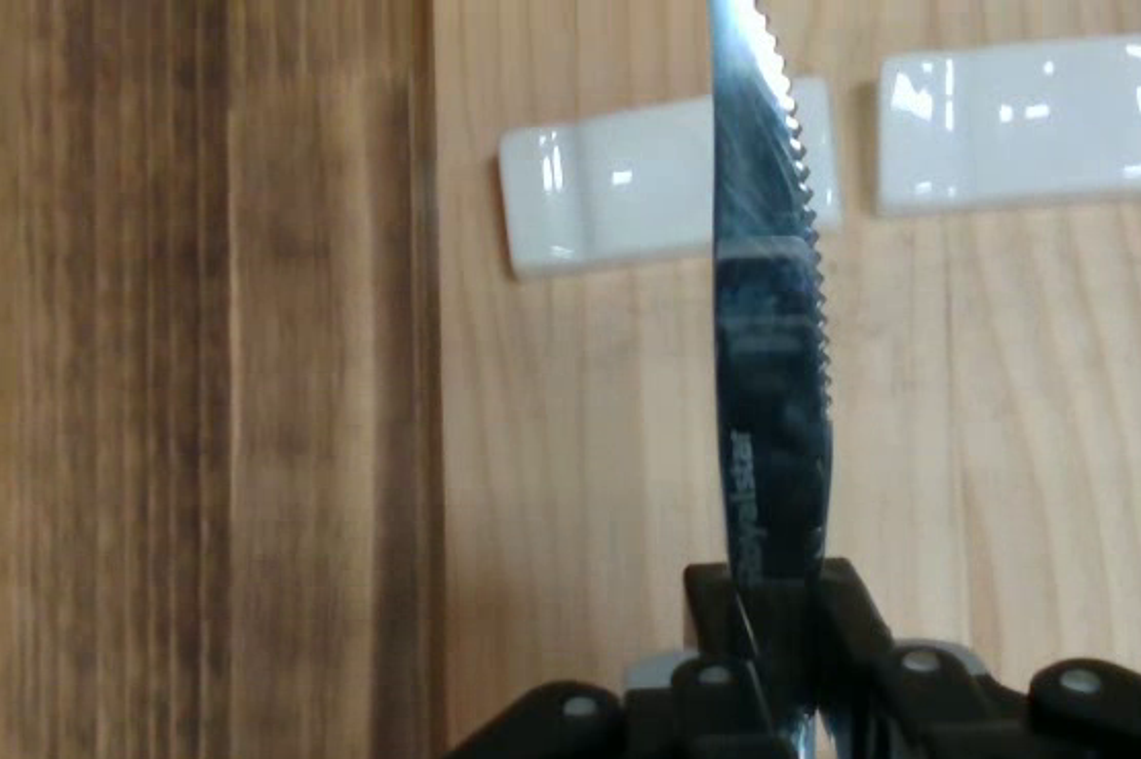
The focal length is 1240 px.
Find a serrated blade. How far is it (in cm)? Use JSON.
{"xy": [772, 405], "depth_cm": 17.4}
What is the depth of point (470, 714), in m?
0.390
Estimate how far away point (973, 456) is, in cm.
36.8
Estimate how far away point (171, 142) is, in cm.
31.4
